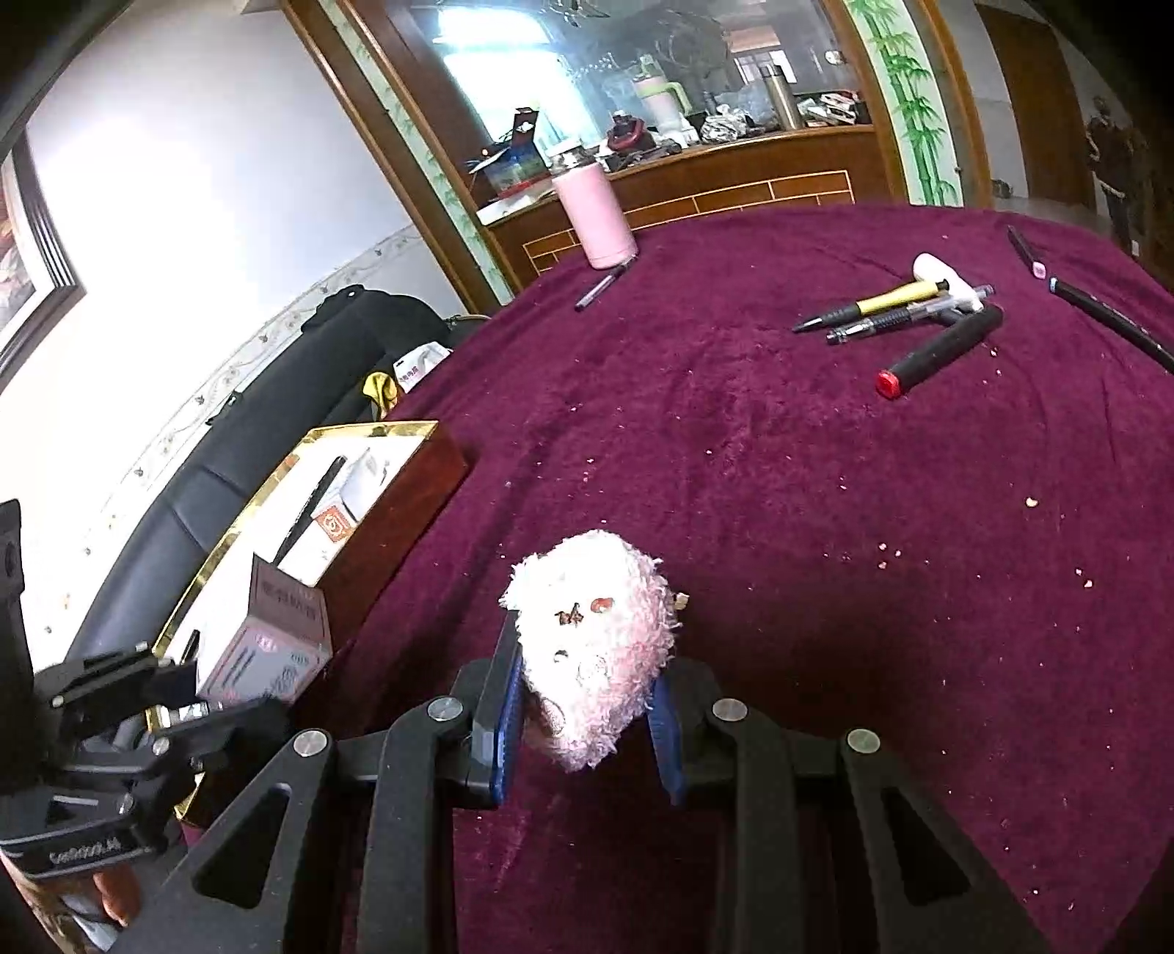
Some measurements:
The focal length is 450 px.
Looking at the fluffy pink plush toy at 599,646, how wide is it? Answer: Approx. 0.034 meters
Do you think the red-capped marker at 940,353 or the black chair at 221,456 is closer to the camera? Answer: The red-capped marker
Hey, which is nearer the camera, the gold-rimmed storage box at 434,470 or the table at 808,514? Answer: The table
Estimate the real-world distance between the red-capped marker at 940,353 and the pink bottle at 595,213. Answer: Approx. 0.441 meters
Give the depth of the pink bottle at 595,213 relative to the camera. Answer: Approx. 0.473 meters
